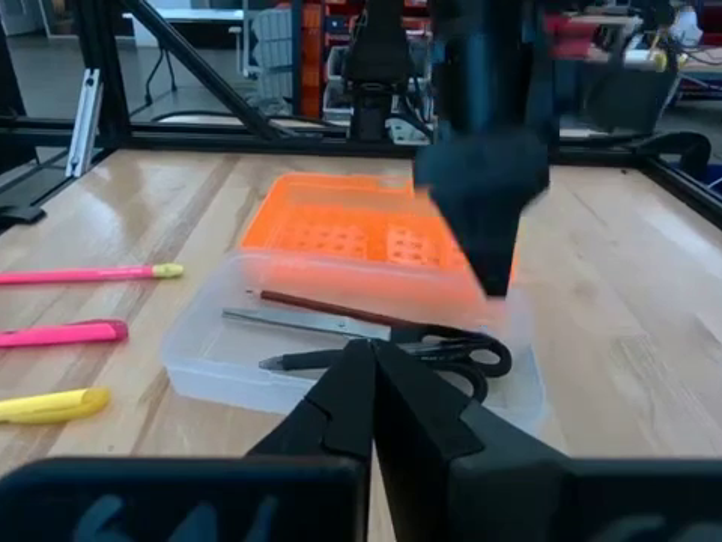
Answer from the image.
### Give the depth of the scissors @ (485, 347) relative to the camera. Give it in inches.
Looks like 12.4 inches.

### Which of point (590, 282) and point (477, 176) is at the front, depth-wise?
Going with point (477, 176).

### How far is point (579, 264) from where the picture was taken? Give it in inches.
Depth: 17.5 inches.

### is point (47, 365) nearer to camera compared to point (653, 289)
Yes.

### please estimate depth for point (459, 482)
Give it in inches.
It's roughly 2.2 inches from the lens.

